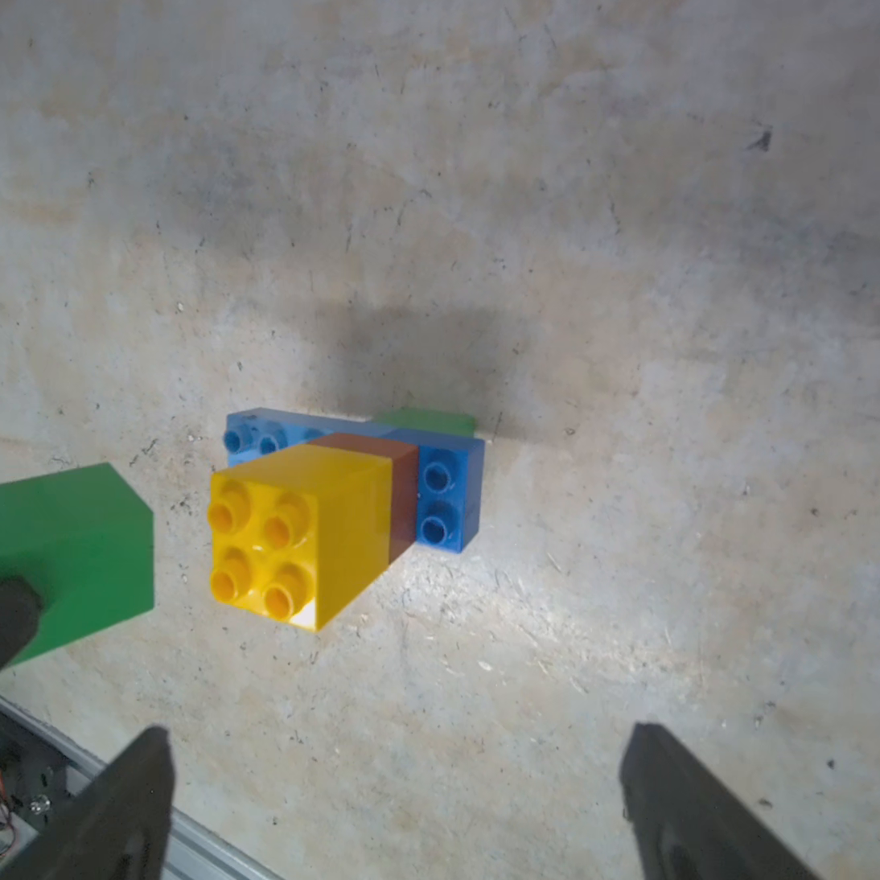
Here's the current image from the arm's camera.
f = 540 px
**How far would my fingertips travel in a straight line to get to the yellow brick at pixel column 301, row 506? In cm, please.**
5.1 cm

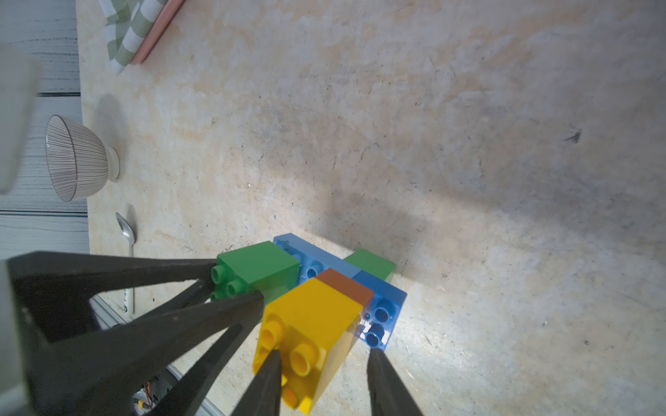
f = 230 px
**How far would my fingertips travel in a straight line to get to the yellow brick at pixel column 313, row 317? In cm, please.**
1.7 cm

